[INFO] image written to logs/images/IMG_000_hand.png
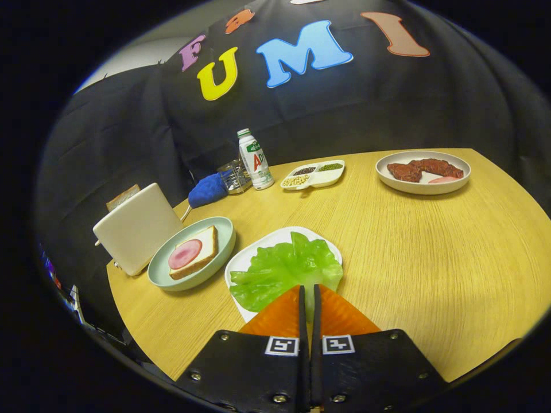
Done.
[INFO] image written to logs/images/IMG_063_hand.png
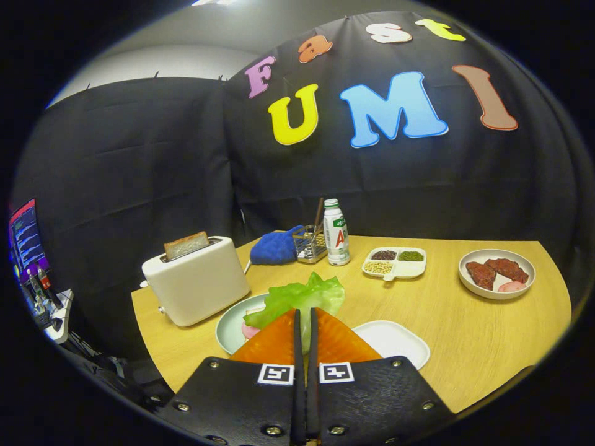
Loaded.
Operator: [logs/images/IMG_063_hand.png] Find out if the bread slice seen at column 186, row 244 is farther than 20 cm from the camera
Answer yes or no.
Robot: Yes
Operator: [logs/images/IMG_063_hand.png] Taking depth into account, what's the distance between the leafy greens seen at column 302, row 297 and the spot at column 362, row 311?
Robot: approx 23.8 cm
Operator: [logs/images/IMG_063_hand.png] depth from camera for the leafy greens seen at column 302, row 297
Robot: I'd estimate 16.0 cm.
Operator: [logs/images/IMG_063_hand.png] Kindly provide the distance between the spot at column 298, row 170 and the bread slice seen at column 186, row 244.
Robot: Roughly 63.0 cm.
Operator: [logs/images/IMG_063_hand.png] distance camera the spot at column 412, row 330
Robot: Its depth is about 24.2 cm.
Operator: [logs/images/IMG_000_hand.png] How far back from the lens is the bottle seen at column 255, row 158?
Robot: Maybe 52.3 cm.
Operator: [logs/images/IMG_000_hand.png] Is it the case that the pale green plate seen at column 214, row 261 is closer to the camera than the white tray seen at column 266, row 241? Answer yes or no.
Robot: Yes
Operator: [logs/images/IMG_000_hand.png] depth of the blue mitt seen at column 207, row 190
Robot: It's about 61.6 cm away.
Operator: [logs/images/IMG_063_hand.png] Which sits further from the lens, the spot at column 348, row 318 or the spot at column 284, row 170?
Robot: The spot at column 284, row 170 is deeper.
